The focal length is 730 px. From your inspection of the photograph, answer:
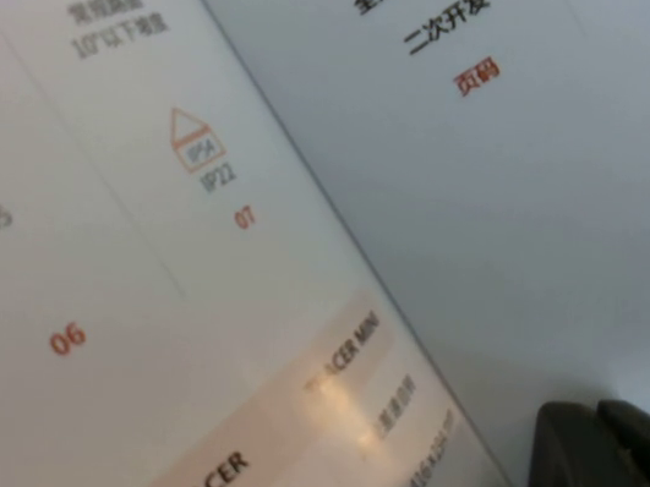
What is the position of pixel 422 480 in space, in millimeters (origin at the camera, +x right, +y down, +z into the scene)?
(13, 31, 96)

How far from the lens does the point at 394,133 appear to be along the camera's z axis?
0.107 metres

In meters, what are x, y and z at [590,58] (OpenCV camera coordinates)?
(0.040, -0.028, 0.112)

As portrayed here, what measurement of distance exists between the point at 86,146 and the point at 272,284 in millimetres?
27

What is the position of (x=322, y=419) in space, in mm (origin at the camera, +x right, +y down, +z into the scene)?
(0, 21, 89)

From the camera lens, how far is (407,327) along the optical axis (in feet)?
0.347

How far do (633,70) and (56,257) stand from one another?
0.287ft

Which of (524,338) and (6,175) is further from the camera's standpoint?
(524,338)

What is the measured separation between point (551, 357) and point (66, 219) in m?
0.073

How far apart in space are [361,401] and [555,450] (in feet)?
0.085

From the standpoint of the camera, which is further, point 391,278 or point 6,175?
point 391,278

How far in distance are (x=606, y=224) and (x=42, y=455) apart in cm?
8.4

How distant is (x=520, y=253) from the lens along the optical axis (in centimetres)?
11.0

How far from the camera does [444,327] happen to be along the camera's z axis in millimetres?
109

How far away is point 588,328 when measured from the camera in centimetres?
11.2

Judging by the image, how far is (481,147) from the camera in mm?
108

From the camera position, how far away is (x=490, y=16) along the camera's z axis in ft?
0.361

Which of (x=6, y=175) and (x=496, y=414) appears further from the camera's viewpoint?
(x=496, y=414)

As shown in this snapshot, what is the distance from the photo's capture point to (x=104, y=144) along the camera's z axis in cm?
8.5

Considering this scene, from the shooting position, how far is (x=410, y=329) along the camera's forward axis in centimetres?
10.7

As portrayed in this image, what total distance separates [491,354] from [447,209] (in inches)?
0.91
